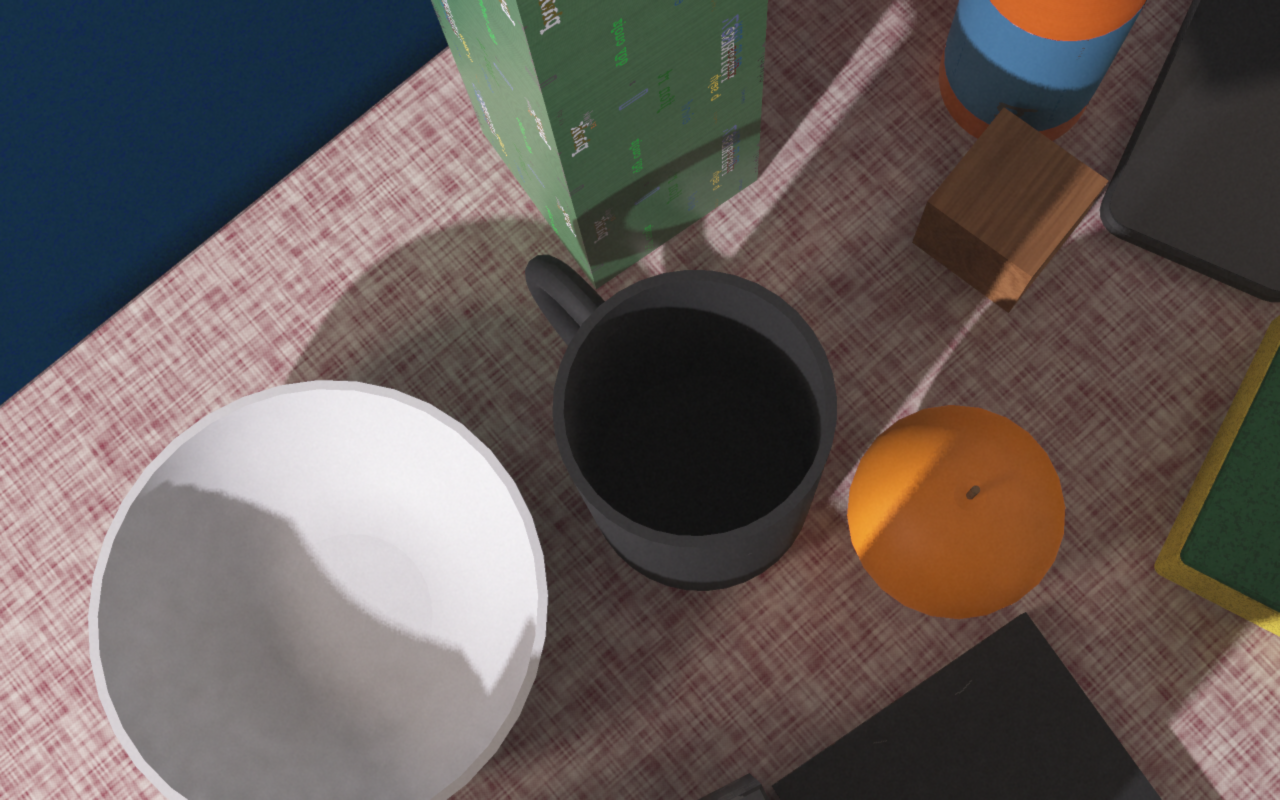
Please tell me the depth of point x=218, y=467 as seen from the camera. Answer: 19.6 in
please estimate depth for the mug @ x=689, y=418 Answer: 20.3 in
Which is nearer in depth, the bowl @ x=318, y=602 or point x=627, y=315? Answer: point x=627, y=315
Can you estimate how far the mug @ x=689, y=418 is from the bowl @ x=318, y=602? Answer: 5.4 in
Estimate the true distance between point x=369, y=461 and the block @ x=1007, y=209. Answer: 8.8 in
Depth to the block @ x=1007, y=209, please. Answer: 19.2 in
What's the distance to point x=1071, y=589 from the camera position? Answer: 19.7 in
